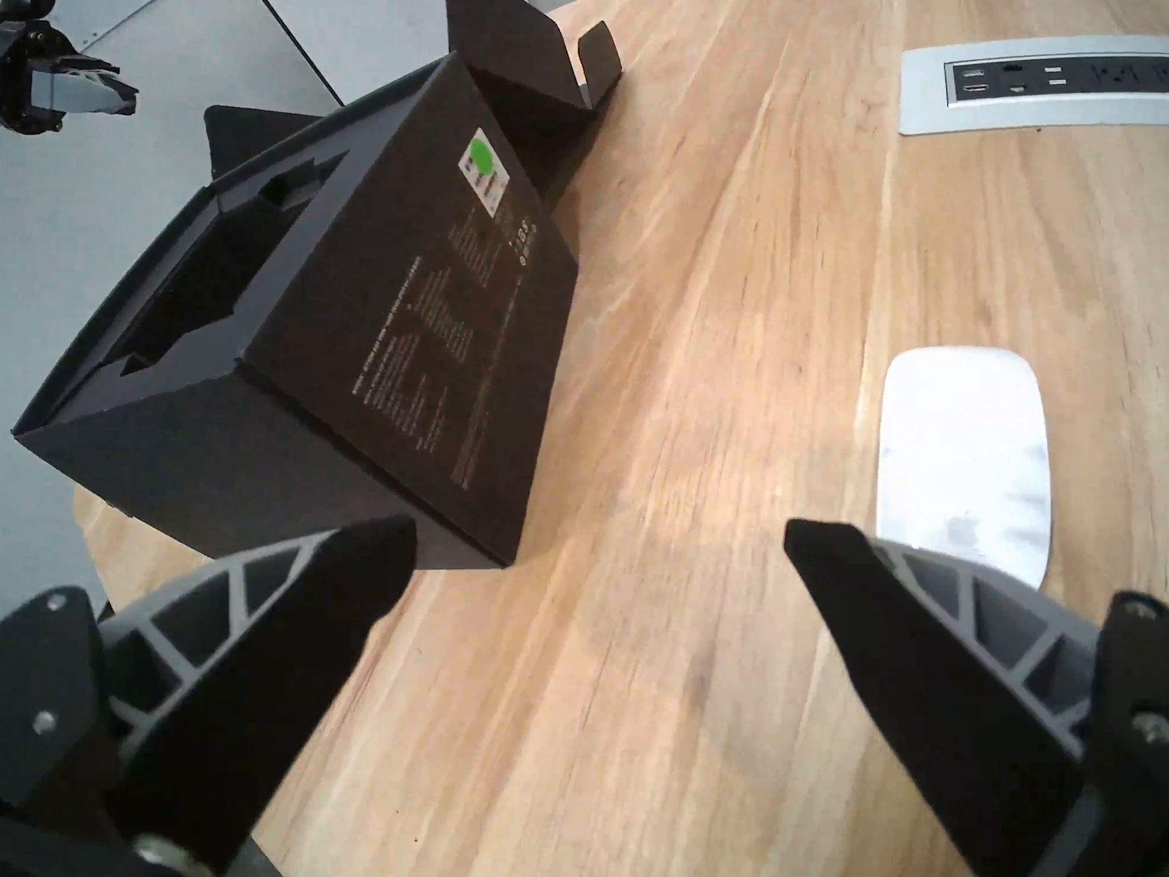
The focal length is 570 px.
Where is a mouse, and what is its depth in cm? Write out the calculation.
Pixel: (963, 454)
Opposite edges: (878, 460), (1050, 470)
Size in the image = sqrt((1050 - 878)**2 + (470 - 460)**2) = 172 px
Physical size ~ 5.8 cm
Distance = focal length * physical size / size in the image = 570 * 5.8 / 172 = 19.2 cm
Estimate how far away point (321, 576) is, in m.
0.08
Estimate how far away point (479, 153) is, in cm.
28.6
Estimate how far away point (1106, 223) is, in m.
0.24
